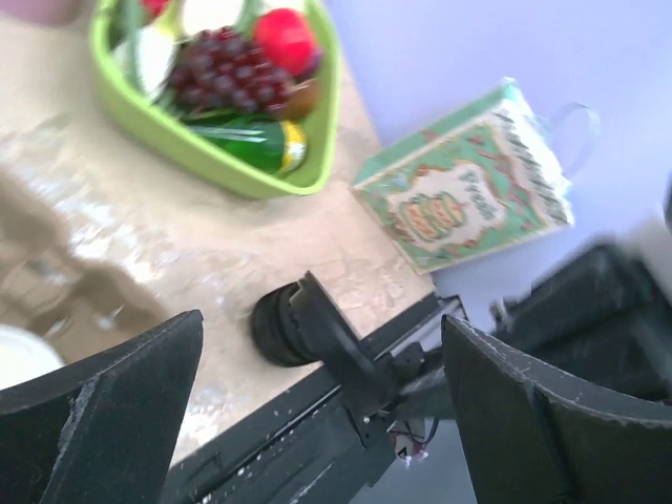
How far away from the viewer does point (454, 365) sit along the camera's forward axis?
0.131 metres

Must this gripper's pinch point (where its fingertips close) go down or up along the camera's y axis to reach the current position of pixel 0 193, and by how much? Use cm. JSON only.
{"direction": "up", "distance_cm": 6.9}

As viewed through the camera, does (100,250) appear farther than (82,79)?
No

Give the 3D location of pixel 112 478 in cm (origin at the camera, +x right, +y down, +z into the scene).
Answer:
(-5.1, 4.9, 8.9)

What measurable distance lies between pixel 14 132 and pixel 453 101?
0.646 metres

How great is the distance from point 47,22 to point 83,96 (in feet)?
0.238

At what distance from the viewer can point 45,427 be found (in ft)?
0.226

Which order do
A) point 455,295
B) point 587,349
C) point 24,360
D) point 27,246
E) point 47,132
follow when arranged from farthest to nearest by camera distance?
point 455,295 → point 47,132 → point 27,246 → point 24,360 → point 587,349

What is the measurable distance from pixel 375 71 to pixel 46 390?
849 mm

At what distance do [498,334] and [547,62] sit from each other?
609 millimetres

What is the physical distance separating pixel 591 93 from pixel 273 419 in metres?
0.643

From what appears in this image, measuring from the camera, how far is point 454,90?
0.735 m

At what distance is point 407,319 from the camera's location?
697 millimetres

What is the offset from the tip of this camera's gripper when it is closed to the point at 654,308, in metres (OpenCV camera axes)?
(0.135, -0.003, 0.016)

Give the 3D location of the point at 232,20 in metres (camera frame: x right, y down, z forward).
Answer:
(-0.131, -0.278, 0.480)

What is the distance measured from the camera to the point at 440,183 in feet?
2.012

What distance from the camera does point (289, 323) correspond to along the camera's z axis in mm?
423

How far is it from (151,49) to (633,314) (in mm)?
439

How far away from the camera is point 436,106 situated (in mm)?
761

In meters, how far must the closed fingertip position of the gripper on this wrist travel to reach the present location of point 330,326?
0.052

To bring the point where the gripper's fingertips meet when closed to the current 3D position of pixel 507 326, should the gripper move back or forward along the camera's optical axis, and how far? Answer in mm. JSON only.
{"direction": "forward", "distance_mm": 51}

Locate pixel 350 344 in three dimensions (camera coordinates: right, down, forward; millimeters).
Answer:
(4, 43, 196)

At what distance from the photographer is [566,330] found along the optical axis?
0.183m

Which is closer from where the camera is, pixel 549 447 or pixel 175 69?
pixel 549 447

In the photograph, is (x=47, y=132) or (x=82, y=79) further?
(x=82, y=79)

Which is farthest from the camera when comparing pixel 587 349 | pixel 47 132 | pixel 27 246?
pixel 47 132

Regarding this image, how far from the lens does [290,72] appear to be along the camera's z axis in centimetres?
51.6
